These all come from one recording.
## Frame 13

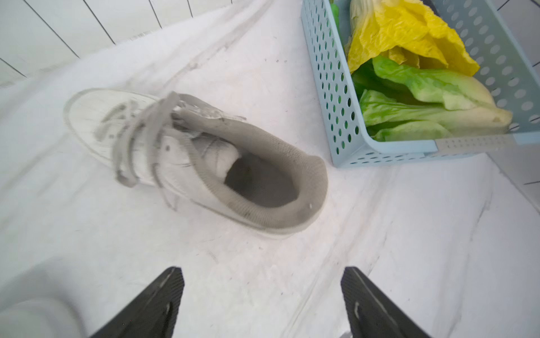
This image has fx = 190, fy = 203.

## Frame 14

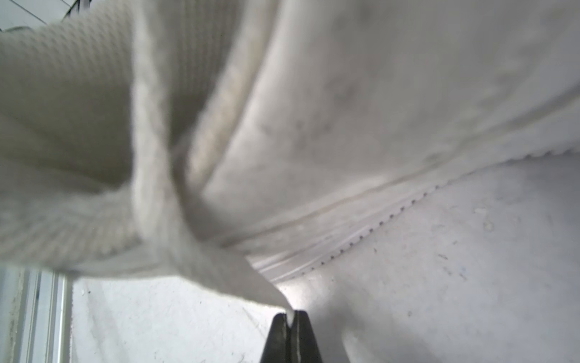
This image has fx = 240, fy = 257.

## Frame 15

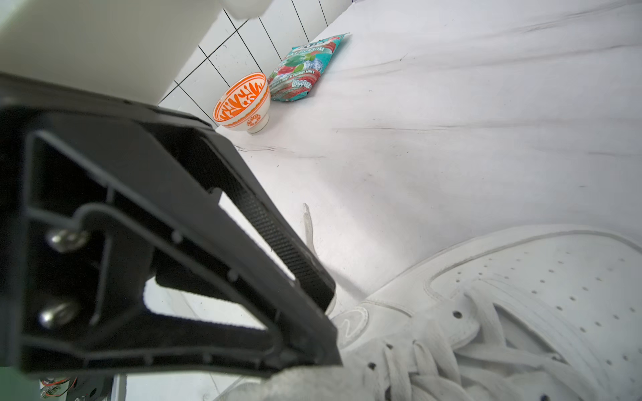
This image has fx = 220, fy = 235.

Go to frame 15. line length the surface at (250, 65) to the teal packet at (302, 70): 7.3 inches
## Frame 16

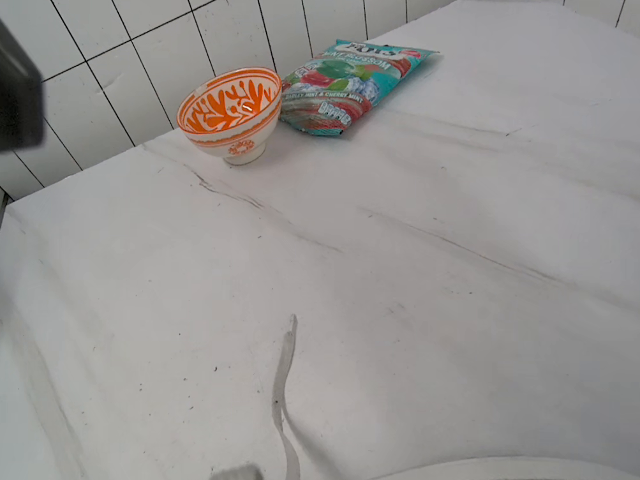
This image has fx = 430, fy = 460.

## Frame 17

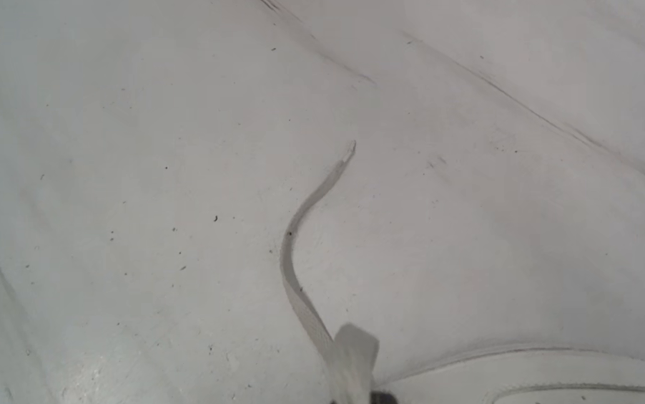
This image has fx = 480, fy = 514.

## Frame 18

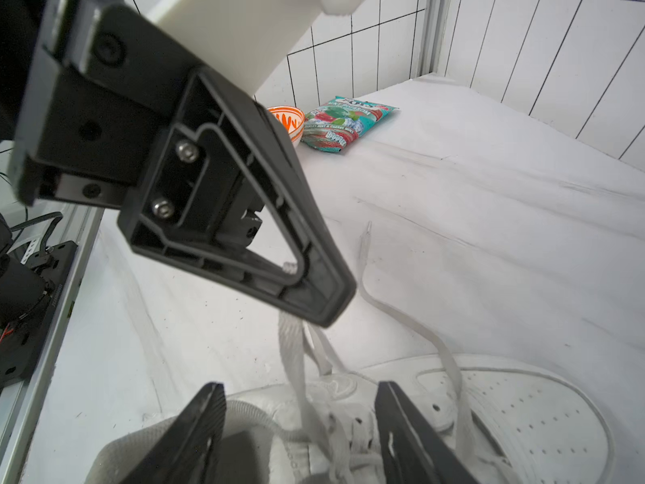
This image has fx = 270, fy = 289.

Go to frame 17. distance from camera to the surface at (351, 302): 10.6 inches
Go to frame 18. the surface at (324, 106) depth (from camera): 20.0 inches
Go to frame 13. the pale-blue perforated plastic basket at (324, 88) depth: 9.7 inches
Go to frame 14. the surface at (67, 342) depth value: 6.7 inches
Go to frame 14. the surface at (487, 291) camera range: 3.1 inches
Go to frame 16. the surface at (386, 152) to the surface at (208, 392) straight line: 10.7 inches
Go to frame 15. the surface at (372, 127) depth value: 11.6 inches
